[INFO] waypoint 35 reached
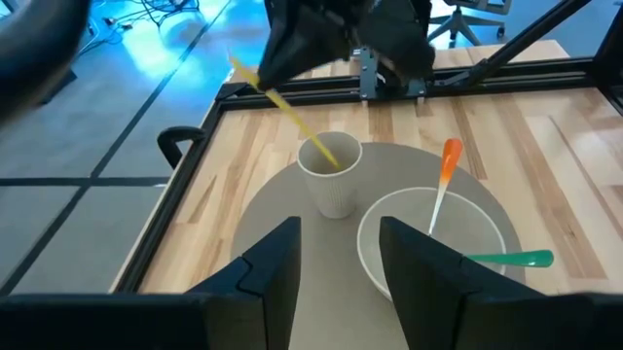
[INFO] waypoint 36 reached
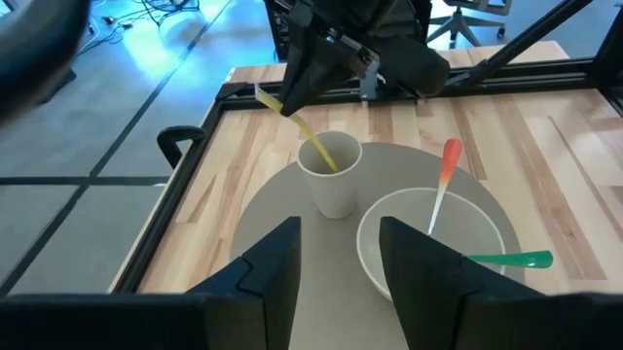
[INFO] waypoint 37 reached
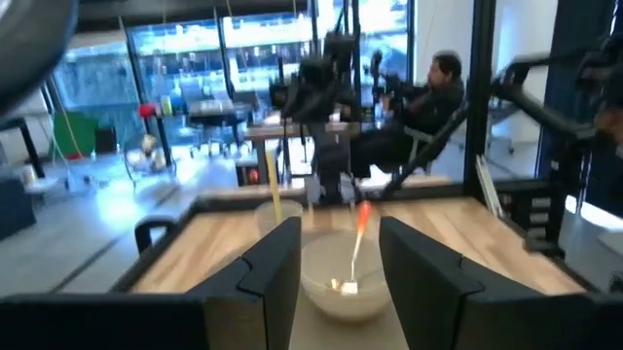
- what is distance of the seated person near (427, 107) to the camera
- About 223.0 cm
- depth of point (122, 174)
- About 444.7 cm
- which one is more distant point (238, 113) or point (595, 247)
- Point (238, 113)
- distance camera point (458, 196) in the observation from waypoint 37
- About 82.2 cm
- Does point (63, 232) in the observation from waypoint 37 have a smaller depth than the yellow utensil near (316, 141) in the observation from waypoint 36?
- No
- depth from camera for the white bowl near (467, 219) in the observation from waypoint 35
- About 36.4 cm
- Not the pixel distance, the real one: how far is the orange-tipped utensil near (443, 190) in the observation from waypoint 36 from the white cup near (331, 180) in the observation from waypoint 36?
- About 13.4 cm
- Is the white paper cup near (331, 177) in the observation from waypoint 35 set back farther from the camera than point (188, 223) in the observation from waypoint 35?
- No
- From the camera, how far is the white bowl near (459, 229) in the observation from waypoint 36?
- About 37.2 cm
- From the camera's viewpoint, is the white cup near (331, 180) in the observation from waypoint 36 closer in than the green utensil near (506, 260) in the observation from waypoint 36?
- No
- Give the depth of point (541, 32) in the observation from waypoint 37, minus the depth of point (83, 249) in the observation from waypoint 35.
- 185.0 cm
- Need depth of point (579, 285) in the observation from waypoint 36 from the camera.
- About 35.6 cm
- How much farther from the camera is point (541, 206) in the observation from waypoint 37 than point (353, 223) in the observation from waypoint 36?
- 34.6 cm
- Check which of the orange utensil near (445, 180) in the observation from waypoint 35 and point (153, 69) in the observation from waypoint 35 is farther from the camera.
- Point (153, 69) in the observation from waypoint 35
